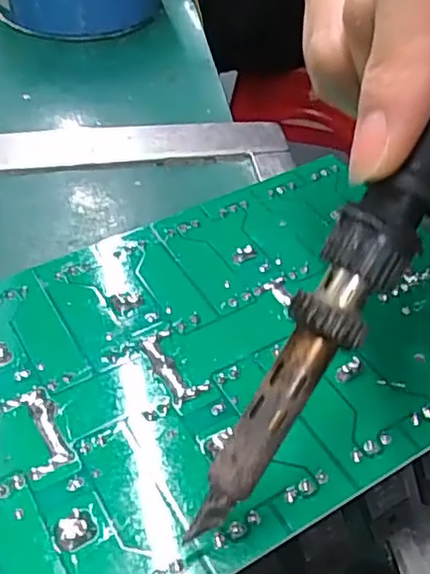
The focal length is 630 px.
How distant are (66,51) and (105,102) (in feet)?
0.209

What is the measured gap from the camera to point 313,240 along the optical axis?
237mm

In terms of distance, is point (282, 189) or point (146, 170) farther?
point (146, 170)

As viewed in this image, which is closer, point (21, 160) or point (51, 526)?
point (51, 526)

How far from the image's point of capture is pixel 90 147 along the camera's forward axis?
0.360 metres

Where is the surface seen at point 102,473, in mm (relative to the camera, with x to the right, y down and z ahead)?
(-31, 52, 173)

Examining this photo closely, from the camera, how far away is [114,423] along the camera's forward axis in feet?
0.604

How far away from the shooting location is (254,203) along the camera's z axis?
253 millimetres

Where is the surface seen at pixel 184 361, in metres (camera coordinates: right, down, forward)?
(-0.010, 0.024, 0.199)

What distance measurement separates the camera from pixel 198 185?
1.168 ft

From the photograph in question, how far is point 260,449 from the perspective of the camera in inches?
5.79

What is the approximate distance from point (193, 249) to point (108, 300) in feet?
0.130

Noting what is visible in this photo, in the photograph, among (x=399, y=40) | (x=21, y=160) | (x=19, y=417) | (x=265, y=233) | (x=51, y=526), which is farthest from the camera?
(x=21, y=160)

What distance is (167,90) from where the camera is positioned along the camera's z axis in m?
0.410

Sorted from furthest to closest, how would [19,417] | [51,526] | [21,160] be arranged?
[21,160] > [19,417] > [51,526]

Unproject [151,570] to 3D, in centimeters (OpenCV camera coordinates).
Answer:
(-1.6, 7.1, 15.5)

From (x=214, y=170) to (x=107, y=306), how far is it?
0.551 ft

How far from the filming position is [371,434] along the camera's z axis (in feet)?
0.592

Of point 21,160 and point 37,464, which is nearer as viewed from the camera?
point 37,464

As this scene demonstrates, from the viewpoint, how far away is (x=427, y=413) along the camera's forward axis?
7.31 inches

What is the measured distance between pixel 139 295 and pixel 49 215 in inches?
5.20

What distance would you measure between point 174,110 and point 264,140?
0.070 metres

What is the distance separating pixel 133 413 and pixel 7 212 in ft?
0.595
